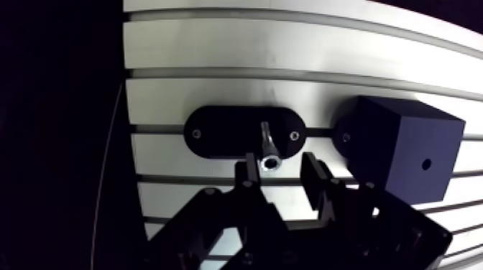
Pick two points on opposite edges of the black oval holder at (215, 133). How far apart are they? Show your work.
True size ≈ 10.3 cm
Opposite edges: (183, 132), (305, 132)
Size in the image = 305 - 183 = 122 px
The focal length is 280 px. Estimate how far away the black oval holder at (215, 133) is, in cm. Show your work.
Distance = focal length · true size / size in the image = 280 · 10.3 / 122 = 23.6 cm
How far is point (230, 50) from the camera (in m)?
0.22
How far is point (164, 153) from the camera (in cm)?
24.7
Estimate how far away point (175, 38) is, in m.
0.21
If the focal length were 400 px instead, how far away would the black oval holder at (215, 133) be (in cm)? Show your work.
Distance = focal length · true size / size in the image = 400 · 10.3 / 122 = 33.8 cm
